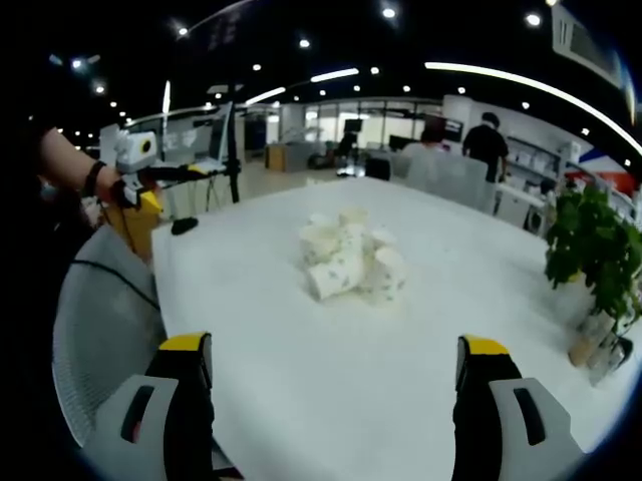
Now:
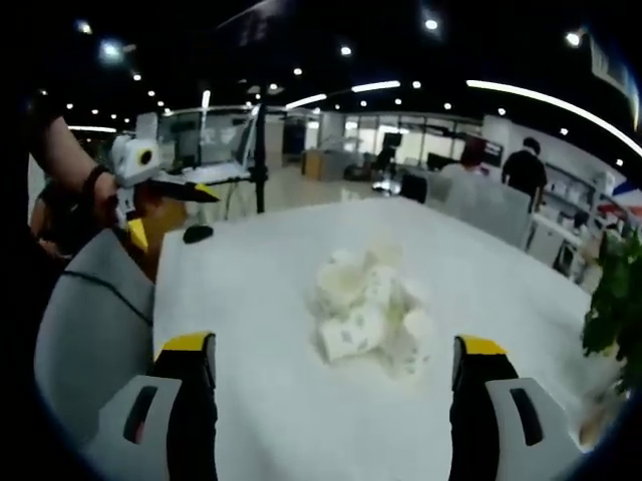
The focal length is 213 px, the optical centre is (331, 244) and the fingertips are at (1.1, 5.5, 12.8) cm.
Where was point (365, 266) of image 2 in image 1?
[339, 226]
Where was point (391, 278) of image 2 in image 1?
[361, 233]
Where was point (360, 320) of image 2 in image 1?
[341, 260]
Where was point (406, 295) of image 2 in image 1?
[375, 240]
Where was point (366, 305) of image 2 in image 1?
[344, 251]
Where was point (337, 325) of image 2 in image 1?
[323, 266]
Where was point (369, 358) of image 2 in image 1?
[351, 296]
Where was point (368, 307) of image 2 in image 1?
[345, 252]
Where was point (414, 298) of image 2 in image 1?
[383, 241]
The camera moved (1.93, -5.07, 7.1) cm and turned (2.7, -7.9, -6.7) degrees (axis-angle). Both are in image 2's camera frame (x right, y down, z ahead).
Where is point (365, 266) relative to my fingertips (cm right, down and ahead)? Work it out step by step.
In image 1: (339, 226)
Lens distortion: small
With the camera's turn undone = (339, 226) rotated by (-2.7, 7.9, 6.7) degrees = (370, 239)
Parallax in y = 239 - 266 = -27 px
Pixels from centre = 239 - 244 = -5 px
Depth = (focal length * move down - pixels from centre * move ahead) / parallax = (213 * (-5.07) - (-5) * 7.1) / (-27) = (-1079.91 - (-35.5)) / (-27) = -1044.41 / (-27) = 38.7 cm
Right of the camera = (x - centre x) * depth / focal length = (365 - 331) * 38.7 / 213 = 6.2 cm
Down from the camera = (y - centre y) * depth / focal length = (266 - 244) * 38.7 / 213 = 4.0 cm
Offset = (right, down, depth) - fingertips = (6.2, 4.0, 38.7) - (1.1, 5.5, 12.8) = (5.1, -1.5, 25.9) cm
Between the fingers? no
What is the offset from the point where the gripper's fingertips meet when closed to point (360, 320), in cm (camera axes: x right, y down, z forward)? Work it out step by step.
In image 1: (341, 260)
Lens distortion: too large to triangulate
Estimated depth ≈ 25.9 cm
Right of the camera ≈ 3.7 cm
Down from the camera ≈ 9.8 cm
Offset = (right, down, depth) - fingertips = (3.7, 9.8, 25.9) - (1.1, 5.5, 12.8) = (2.6, 4.3, 13.1) cm
Between the fingers? no
